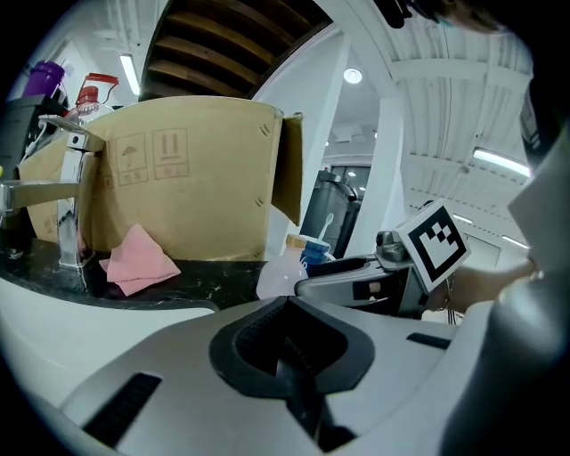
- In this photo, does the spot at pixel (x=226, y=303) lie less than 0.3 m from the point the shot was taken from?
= yep
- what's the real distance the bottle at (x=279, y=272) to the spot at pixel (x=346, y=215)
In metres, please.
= 1.425
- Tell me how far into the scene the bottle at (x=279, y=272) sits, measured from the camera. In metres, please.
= 0.180
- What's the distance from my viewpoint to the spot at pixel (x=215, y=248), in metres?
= 0.243
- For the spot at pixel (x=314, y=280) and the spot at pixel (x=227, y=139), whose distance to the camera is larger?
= spot at pixel (x=227, y=139)
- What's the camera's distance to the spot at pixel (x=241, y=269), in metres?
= 0.255
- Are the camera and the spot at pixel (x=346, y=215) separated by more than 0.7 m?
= yep
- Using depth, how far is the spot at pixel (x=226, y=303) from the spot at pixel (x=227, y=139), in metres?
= 0.232
